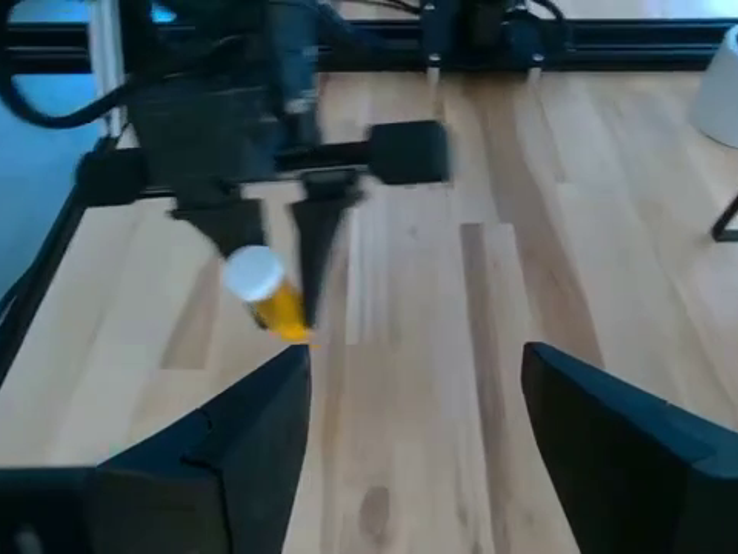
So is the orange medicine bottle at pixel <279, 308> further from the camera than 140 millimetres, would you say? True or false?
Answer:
True
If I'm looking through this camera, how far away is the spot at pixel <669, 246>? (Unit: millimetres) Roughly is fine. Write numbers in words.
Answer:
Three hundred eighty-eight millimetres
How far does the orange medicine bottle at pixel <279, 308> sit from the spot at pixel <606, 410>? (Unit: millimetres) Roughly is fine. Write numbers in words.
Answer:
Two hundred two millimetres
